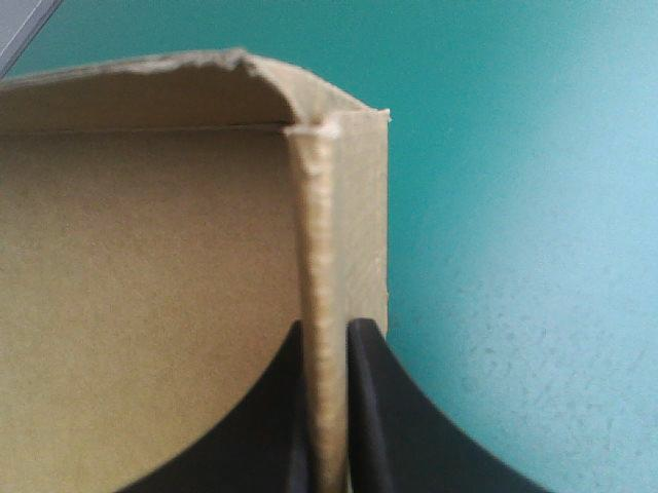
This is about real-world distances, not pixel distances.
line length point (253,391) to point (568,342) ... 27.2 cm.
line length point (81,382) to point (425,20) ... 37.0 cm.
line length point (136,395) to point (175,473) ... 12.4 cm.
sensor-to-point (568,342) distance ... 30.5 cm.
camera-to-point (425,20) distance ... 42.2 cm.
